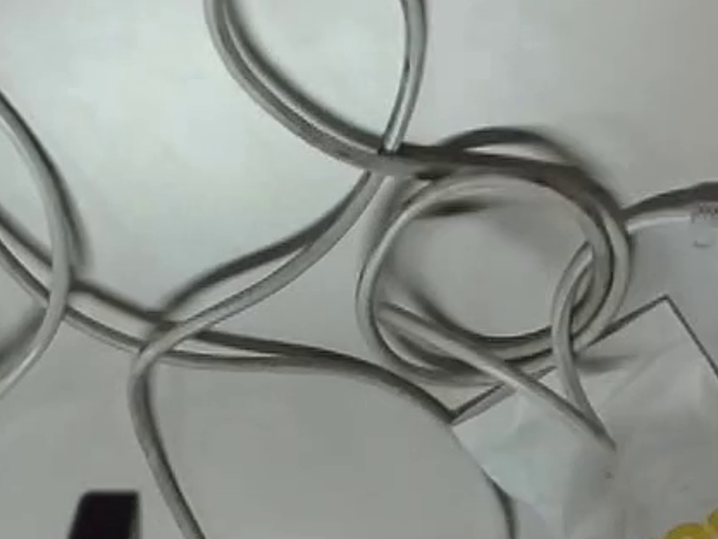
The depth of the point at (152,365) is 66.1 centimeters.
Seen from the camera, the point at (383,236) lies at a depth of 61.0 centimeters.
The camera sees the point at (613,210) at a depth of 61.1 centimeters.
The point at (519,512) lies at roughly 69.7 centimeters from the camera.
